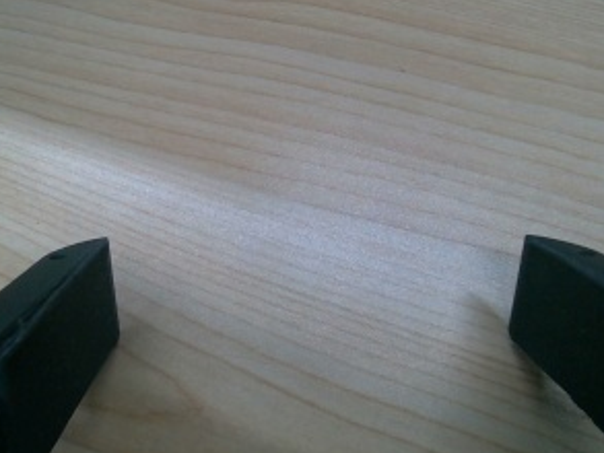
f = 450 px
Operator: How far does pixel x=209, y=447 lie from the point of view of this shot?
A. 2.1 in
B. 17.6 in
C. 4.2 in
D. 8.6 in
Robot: C.
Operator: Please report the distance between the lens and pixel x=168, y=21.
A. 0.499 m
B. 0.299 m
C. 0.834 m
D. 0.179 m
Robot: D.
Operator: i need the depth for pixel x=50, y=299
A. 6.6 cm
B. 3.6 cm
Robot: A.
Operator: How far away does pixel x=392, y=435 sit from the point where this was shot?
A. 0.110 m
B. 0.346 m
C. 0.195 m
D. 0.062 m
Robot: A.
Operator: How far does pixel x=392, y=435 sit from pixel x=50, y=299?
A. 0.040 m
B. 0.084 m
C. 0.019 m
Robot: B.
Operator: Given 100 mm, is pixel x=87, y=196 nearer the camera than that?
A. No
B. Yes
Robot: A.
